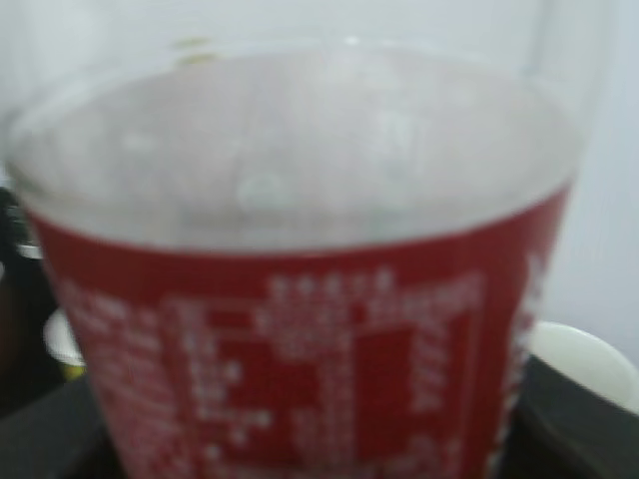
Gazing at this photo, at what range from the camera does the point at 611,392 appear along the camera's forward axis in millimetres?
307

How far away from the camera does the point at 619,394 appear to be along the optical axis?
0.305m

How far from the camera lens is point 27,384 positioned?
1.094 feet

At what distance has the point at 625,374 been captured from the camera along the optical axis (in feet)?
1.024
